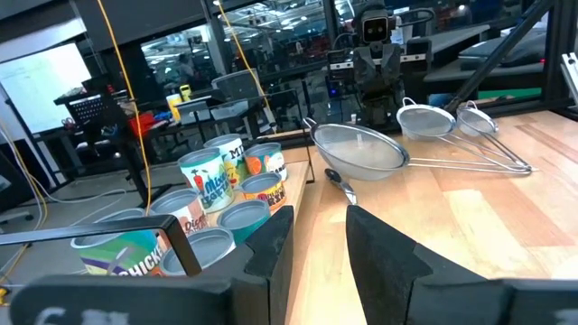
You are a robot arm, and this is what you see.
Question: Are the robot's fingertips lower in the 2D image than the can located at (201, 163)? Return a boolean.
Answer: True.

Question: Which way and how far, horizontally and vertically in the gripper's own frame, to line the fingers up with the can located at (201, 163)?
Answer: Go 0.140 m to the left and 0.085 m down.

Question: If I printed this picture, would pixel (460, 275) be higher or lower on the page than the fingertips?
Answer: Pixel (460, 275) is lower in the picture.

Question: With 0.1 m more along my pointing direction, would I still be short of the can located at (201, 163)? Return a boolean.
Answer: true

